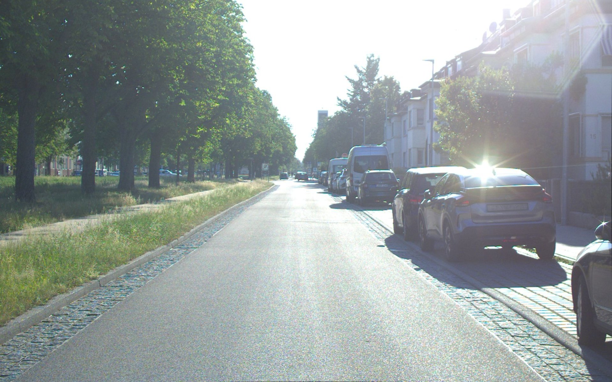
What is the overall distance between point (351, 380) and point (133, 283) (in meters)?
7.41

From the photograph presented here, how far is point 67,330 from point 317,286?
13.9 ft

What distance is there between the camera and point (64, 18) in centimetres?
3439

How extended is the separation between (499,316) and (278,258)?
7682 mm

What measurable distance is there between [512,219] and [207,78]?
3354 centimetres

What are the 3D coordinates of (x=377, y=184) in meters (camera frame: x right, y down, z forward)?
(2.95, -0.10, 44.08)

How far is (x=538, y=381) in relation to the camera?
8.08m

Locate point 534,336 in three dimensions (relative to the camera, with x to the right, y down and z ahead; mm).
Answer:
(2161, 1390, 10245)

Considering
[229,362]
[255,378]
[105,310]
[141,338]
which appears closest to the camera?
[255,378]

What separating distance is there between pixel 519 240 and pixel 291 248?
538 centimetres

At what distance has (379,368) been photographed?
837cm

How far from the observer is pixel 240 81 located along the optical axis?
2173 inches

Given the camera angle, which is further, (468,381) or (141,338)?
(141,338)

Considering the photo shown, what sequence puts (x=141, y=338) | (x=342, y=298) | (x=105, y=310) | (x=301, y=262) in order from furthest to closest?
(x=301, y=262)
(x=342, y=298)
(x=105, y=310)
(x=141, y=338)

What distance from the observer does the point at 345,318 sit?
36.7 ft

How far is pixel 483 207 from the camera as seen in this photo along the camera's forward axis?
17.5 metres

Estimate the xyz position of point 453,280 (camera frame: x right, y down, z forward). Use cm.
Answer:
(212, 132, 1552)

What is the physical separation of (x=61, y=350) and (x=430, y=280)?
7136 millimetres

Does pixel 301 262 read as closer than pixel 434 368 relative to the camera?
No

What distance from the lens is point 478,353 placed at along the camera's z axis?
9310 mm

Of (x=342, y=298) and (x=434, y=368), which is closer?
(x=434, y=368)

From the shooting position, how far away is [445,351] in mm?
9221

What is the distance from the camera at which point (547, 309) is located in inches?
472
